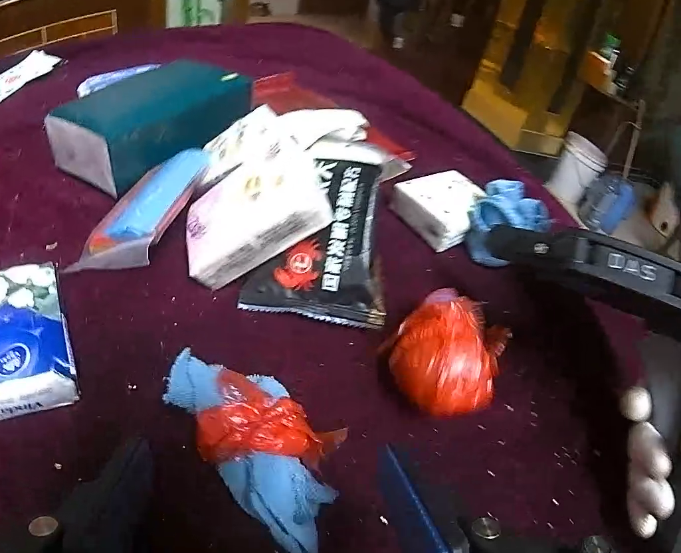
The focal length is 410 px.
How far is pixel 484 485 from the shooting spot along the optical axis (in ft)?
0.559

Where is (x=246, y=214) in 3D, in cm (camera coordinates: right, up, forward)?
(-4.4, 3.0, 19.0)

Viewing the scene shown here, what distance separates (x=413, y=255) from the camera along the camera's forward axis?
26.9 centimetres

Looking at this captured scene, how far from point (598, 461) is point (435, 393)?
135 mm

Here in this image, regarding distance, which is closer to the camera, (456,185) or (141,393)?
(141,393)

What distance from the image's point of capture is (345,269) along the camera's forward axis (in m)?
0.204

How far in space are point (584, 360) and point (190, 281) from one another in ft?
0.863

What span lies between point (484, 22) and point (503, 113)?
4.447 feet

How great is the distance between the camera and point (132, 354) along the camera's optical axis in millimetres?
172

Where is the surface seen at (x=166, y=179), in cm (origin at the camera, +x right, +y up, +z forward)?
(-9.6, 5.8, 21.2)

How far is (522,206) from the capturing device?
25.9cm

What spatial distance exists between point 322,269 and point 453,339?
0.241 ft

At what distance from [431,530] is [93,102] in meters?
0.311

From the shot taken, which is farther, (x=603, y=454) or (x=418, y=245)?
(x=418, y=245)

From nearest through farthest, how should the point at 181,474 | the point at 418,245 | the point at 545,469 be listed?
the point at 181,474
the point at 545,469
the point at 418,245

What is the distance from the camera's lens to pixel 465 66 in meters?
2.700

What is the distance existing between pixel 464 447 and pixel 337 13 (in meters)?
5.203

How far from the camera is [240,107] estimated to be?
1.006ft

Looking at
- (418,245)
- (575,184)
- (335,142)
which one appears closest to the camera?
(335,142)

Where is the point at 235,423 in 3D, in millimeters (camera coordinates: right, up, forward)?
(-34, -49, 127)

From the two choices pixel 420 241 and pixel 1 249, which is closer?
pixel 1 249

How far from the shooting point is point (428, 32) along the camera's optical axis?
290.0 cm

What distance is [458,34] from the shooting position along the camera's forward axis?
2.833m
